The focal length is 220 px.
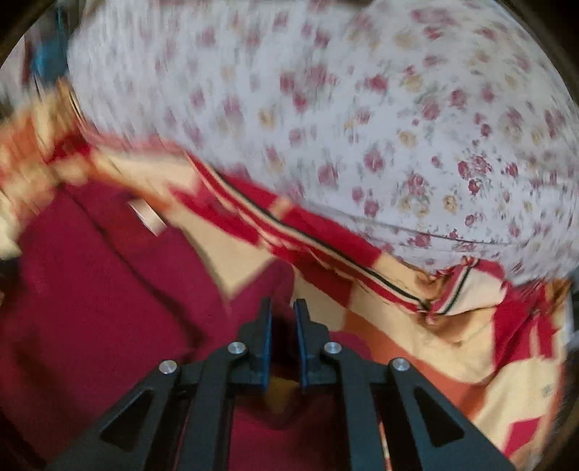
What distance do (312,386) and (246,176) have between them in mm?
260

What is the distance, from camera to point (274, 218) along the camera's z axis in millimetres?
269

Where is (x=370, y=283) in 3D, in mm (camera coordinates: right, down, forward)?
(114, 45, 262)

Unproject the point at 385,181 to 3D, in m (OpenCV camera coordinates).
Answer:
(0.126, -0.079, 0.235)

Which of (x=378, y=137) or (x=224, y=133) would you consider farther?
(x=224, y=133)

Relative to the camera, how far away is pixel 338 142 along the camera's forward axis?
0.768 ft

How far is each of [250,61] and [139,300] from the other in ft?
1.021

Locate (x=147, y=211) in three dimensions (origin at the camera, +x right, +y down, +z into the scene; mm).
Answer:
(-163, -44, 236)

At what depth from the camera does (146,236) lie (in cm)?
22.5

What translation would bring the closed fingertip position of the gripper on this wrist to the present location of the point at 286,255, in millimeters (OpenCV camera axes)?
(6, -27, 130)

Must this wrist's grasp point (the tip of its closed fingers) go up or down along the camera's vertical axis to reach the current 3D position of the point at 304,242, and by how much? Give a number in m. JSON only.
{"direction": "up", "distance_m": 0.043}

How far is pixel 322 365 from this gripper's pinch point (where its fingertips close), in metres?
0.059

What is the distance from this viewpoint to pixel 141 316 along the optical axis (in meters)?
0.168

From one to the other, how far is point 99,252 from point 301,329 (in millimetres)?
241

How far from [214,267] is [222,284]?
0.023 meters

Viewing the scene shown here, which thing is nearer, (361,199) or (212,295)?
(212,295)

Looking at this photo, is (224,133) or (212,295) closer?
(212,295)

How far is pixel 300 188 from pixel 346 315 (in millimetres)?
159

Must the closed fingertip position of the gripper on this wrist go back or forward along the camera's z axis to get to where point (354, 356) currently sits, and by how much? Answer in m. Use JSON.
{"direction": "back", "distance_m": 0.059}

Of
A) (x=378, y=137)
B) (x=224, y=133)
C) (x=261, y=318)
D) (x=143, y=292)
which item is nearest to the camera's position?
(x=261, y=318)

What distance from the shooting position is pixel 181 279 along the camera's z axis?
203mm

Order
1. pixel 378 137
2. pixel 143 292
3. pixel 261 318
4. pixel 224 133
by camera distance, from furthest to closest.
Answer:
pixel 224 133 > pixel 378 137 > pixel 143 292 > pixel 261 318

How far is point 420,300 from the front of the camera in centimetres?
25.1

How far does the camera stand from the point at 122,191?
24.8cm

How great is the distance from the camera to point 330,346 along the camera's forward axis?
77 millimetres

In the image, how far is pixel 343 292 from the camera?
251 mm

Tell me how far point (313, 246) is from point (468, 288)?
218 millimetres
